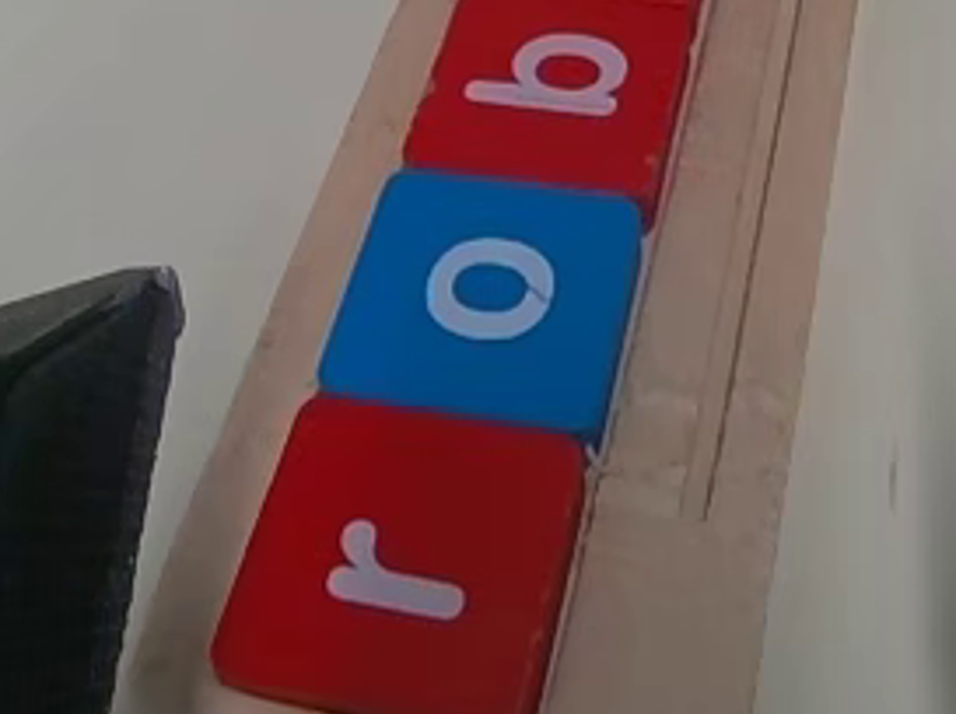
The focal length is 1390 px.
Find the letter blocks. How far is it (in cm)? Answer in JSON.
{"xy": [534, 229], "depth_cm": 13.9}
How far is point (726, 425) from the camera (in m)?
0.13
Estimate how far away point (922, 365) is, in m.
0.14
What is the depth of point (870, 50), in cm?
16.8
